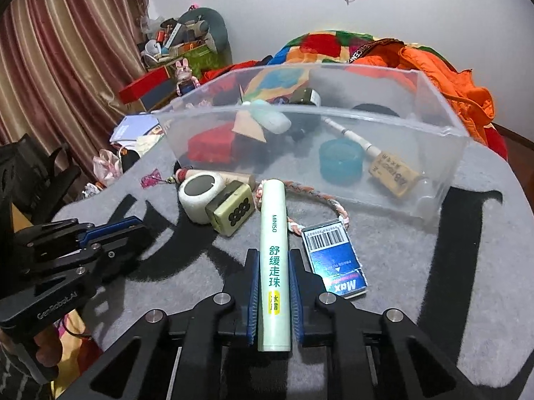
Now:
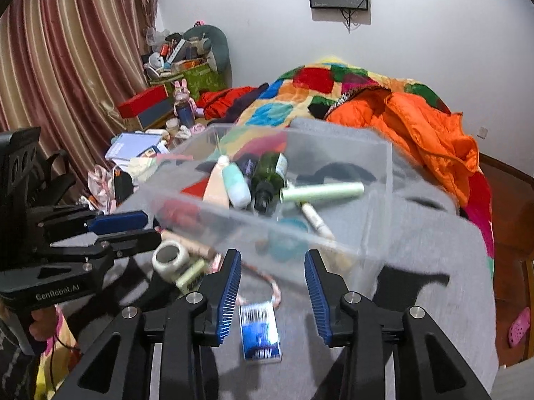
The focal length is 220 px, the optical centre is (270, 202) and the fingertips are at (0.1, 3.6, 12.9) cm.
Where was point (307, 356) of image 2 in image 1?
[394, 283]
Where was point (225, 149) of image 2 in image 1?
[248, 94]
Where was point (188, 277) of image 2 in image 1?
[230, 203]
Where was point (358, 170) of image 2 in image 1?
[386, 110]
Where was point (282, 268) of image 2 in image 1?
[340, 189]
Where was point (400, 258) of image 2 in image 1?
[455, 178]
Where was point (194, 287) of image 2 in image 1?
[237, 217]
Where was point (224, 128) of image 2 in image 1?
[244, 73]
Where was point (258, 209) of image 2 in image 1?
[297, 139]
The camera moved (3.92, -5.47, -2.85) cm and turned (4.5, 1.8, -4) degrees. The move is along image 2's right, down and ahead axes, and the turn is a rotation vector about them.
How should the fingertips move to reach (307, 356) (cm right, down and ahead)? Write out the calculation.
Match in image 1: (394, 283)
Lens distortion: too large to triangulate
Estimated depth ≈ 13.5 cm
Right of the camera ≈ 2.8 cm
Down from the camera ≈ 11.6 cm
Offset = (right, down, depth) - fingertips = (2.8, 11.6, 13.5) - (0.1, 3.6, 12.9) = (2.7, 8.0, 0.6) cm
Is that point where the fingertips would close? no
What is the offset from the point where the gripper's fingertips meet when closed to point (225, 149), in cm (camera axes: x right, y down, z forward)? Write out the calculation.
Match in image 1: (248, 94)
Lens distortion: too large to triangulate
Estimated depth ≈ 33.4 cm
Right of the camera ≈ -7.0 cm
Down from the camera ≈ -8.5 cm
Offset = (right, down, depth) - fingertips = (-7.0, -8.5, 33.4) - (0.1, 3.6, 12.9) = (-7.1, -12.1, 20.5) cm
Is that point where the fingertips would close? no
